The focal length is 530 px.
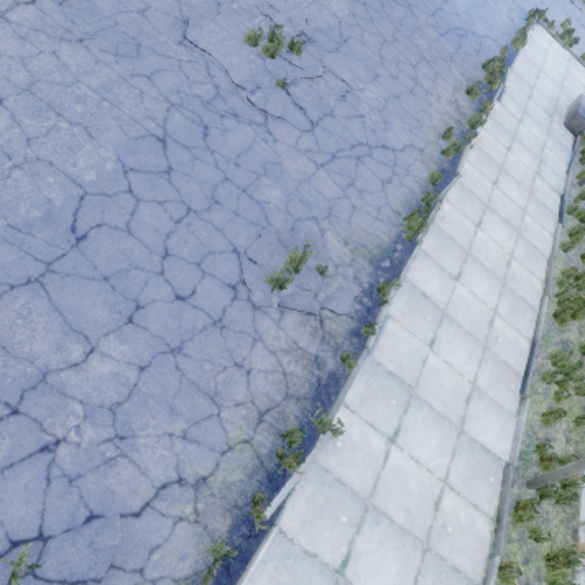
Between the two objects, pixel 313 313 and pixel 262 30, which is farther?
pixel 262 30

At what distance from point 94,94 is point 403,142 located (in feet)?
21.3

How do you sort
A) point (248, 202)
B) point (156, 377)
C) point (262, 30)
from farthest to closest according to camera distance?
point (262, 30) → point (248, 202) → point (156, 377)

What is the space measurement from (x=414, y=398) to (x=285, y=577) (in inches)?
133

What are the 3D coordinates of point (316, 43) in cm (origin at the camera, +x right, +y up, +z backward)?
(57, 562, -1212)

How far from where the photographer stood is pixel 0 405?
5492 millimetres

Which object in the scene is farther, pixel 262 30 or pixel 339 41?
pixel 339 41

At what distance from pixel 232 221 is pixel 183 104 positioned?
2.40 meters

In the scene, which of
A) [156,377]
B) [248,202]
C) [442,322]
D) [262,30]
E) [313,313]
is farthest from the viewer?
[262,30]

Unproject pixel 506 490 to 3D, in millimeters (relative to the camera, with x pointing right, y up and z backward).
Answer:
(3283, -3030, -7742)

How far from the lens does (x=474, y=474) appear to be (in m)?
7.80

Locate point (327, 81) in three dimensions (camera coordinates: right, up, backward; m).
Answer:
(0.79, 4.54, -11.50)

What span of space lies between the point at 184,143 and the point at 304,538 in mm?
6120

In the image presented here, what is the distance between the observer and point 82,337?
6233 mm

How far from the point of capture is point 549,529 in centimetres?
790

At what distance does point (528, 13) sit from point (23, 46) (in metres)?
20.5

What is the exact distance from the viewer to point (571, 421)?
9.49m

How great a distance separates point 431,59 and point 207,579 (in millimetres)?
14069

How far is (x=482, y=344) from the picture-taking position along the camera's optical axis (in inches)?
372

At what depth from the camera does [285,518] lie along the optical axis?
20.2ft

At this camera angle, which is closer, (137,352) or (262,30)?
(137,352)

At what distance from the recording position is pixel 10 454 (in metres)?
5.30

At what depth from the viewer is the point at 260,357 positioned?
23.5 feet
